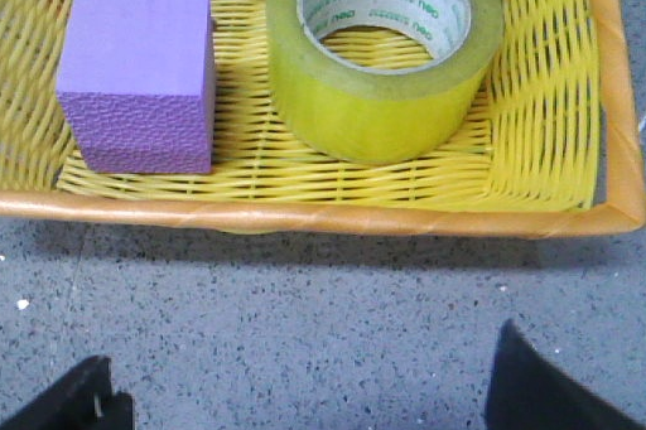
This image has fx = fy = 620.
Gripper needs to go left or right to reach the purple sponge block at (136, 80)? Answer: Left, judging by the image.
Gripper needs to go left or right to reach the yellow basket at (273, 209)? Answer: Left, judging by the image.
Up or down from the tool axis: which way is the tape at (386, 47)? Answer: For pointing at the tape at (386, 47), the required vertical shift in gripper coordinates is up.
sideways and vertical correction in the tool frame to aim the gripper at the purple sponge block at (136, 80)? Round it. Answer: Move 7 centimeters to the left and 4 centimeters up.
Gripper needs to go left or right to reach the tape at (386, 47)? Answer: Right, judging by the image.
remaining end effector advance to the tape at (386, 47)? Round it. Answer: 27 centimeters or so.
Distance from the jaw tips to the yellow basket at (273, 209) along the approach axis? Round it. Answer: Approximately 12 centimeters.
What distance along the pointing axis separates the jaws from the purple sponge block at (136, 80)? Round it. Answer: About 16 centimeters.
